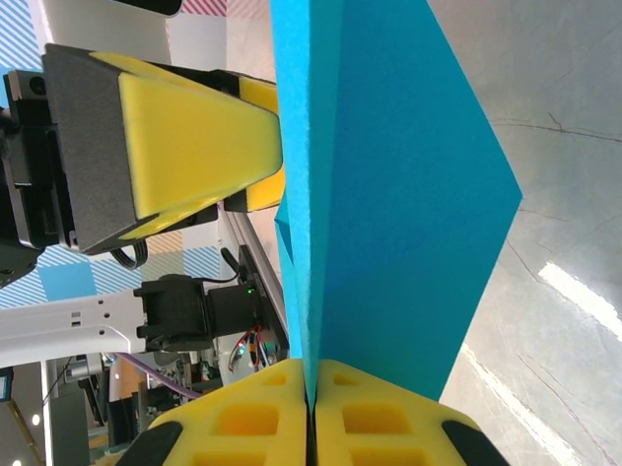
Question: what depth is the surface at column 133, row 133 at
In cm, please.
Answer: About 9 centimetres

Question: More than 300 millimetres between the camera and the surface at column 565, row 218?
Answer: No

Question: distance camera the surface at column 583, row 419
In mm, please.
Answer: About 127 millimetres

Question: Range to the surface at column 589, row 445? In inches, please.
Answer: About 5 inches

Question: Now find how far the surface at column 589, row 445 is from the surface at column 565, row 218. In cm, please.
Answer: About 7 centimetres

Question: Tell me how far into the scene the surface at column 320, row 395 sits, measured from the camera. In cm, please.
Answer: About 7 centimetres

